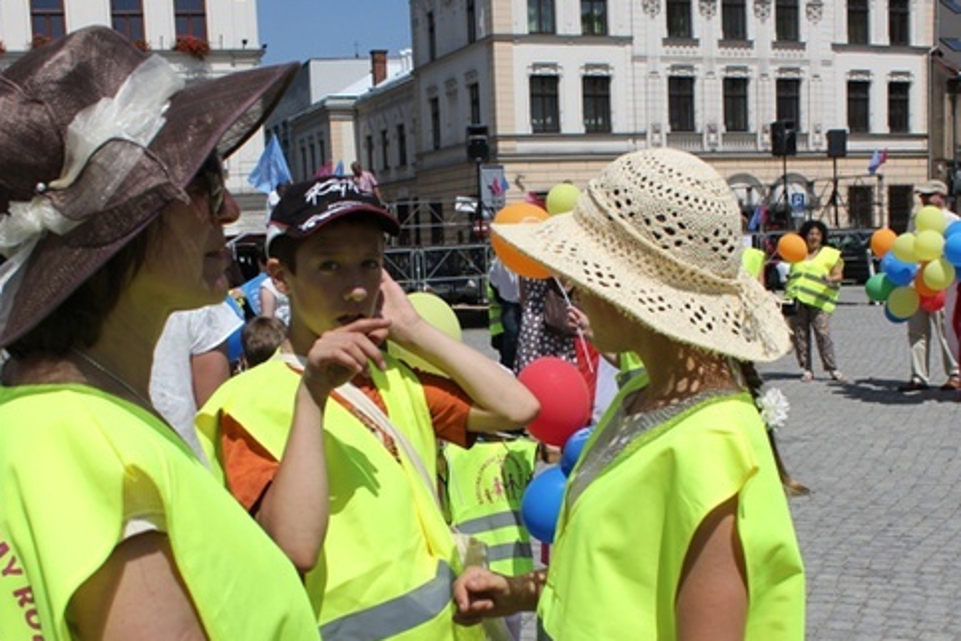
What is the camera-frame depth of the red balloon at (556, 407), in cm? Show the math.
Edges: (554, 357), (555, 446)
True size across the view: about 24.1 cm
Size in the image = sqrt((555 - 554)^2 + (446 - 357)^2) = 89 px
Focal length: about 1200 px
Depth = focal length * true size / size in the image = 1200 * 24.1 / 89 = 324.9 cm
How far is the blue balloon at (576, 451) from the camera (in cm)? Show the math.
Edges: (586, 426), (563, 473)
True size across the view: about 14.3 cm
Size in the image = sqrt((586 - 563)^2 + (473 - 426)^2) = 52 px
Depth = focal length * true size / size in the image = 1200 * 14.3 / 52 = 330.0 cm
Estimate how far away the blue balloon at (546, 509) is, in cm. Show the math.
Edges: (558, 465), (538, 542)
True size across the view: about 20.7 cm
Size in the image = sqrt((558 - 538)^2 + (542 - 465)^2) = 80 px
Depth = focal length * true size / size in the image = 1200 * 20.7 / 80 = 310.5 cm
